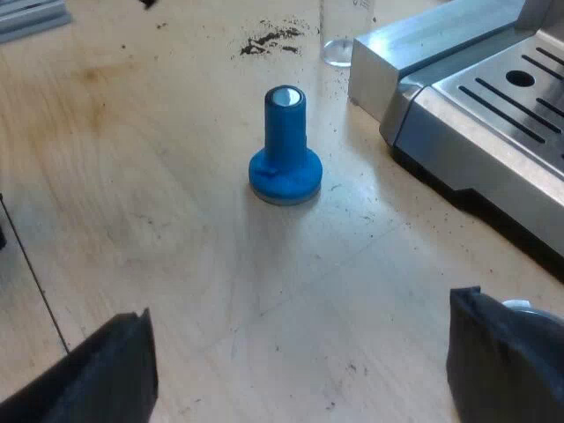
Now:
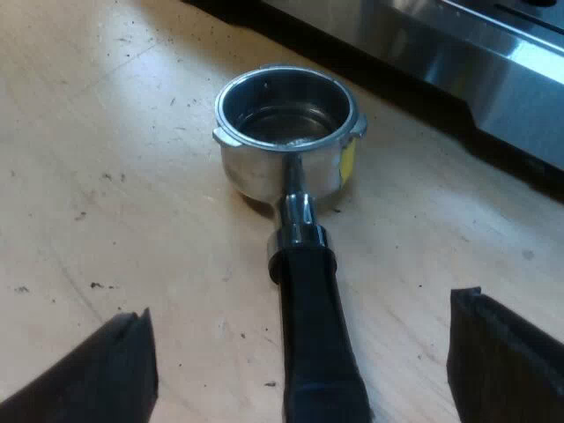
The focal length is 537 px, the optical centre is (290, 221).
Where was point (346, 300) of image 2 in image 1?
out of view
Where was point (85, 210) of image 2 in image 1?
[334, 400]
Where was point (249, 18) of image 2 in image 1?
[481, 208]
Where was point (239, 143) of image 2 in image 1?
hidden
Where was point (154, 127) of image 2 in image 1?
[393, 319]
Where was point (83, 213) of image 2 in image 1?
[332, 404]
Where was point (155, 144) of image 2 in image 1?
[393, 339]
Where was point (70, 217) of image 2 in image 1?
[323, 405]
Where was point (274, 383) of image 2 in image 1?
out of view
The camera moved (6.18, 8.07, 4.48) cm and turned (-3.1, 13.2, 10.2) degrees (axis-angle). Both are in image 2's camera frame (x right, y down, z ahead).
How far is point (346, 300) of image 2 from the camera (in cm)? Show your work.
In image 1: out of view, so can't triangulate
Estimated depth: about 21.4 cm
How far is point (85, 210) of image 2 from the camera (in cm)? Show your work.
In image 1: (334, 400)
Lens distortion: small
Without the rotation = (334, 400) rotated by (3.1, -13.2, -10.2) degrees = (239, 369)
Shift in y = 369 - 210 = 159 px
Pixels from centre = 369 - 221 = 148 px
Depth = (focal length * move down - pixels from centre * move ahead) / shift = (537 * 8.07 - 148 * 4.48) / 159 = (4333.59 - 663.04) / 159 = 3670.55 / 159 = 23.1 cm
